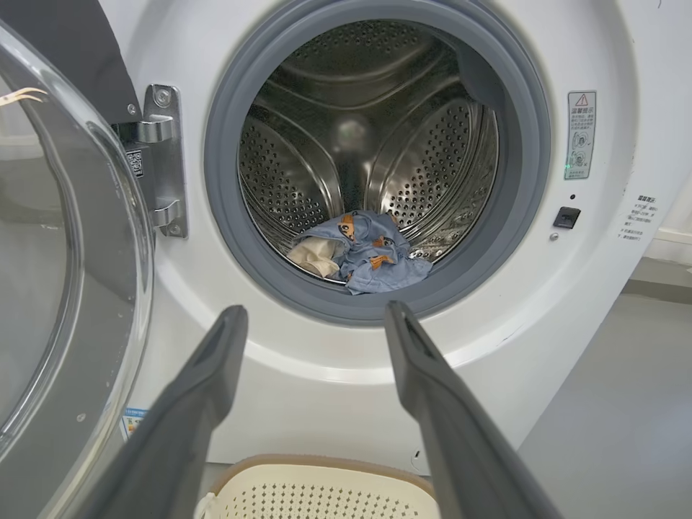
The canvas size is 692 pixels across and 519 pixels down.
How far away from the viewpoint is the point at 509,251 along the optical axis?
0.36m

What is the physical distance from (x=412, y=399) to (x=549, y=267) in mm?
358

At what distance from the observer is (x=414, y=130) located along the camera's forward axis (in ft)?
1.90

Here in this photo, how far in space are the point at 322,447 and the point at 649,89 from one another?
520 millimetres

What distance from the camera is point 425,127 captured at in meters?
0.57

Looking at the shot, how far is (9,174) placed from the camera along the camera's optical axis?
0.497 ft

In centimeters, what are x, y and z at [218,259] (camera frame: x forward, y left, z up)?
(34.6, 12.8, -0.1)

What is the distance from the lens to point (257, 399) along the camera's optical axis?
0.43 metres

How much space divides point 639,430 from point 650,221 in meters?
0.57

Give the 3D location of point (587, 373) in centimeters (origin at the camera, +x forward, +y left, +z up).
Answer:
(80.6, -54.1, -25.6)

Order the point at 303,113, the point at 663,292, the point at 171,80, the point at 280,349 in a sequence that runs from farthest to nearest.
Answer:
the point at 663,292 > the point at 303,113 > the point at 280,349 > the point at 171,80

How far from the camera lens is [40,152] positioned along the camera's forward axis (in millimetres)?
164

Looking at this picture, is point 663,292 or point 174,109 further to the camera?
point 663,292

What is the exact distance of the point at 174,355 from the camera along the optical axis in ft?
1.27

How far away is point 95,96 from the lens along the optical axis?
0.19m

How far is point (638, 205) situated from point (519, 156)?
12.1 cm

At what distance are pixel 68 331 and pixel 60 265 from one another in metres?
0.04

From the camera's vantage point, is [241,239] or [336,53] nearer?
[241,239]

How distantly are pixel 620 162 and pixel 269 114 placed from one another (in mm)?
457

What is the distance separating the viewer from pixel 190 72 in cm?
25.9

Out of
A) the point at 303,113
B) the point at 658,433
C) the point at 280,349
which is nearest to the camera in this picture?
the point at 280,349

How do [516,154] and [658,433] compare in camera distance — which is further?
[658,433]

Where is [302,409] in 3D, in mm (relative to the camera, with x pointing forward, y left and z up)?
(442, 55, -190)
